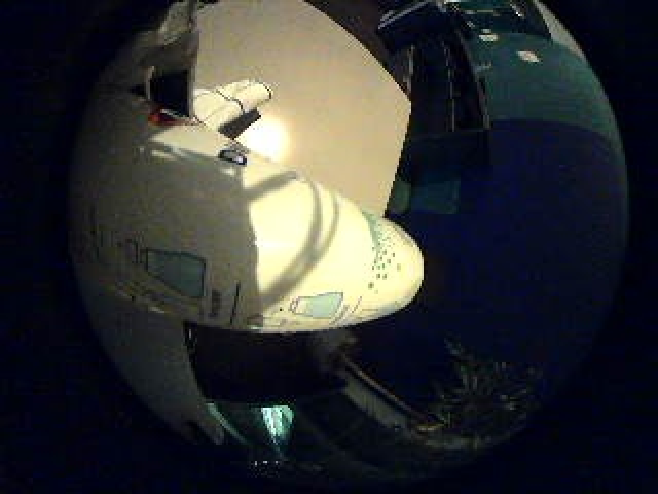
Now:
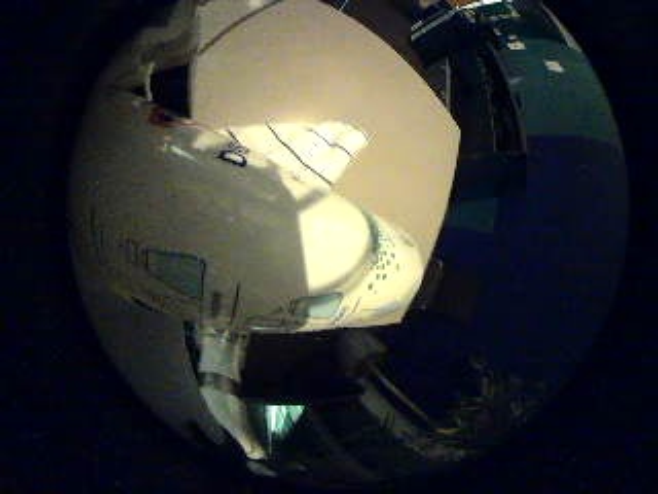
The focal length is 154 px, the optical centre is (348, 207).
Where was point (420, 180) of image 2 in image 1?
[354, 146]
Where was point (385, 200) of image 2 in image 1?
[305, 165]
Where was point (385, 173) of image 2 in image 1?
[305, 135]
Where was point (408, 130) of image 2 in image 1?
[338, 94]
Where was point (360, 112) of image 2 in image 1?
[279, 74]
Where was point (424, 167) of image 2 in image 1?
[359, 134]
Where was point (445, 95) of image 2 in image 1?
[405, 80]
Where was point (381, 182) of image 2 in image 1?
[299, 144]
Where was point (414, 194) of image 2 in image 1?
[345, 161]
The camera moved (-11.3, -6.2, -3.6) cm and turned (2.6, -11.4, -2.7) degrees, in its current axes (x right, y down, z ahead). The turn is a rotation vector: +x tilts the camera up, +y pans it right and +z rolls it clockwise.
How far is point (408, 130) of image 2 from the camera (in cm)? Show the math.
In image 1: (338, 94)
Lens distortion: too large to triangulate
Estimated depth: about 39.9 cm
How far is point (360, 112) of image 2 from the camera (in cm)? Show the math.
In image 1: (279, 74)
Lens distortion: too large to triangulate
Estimated depth: about 32.2 cm
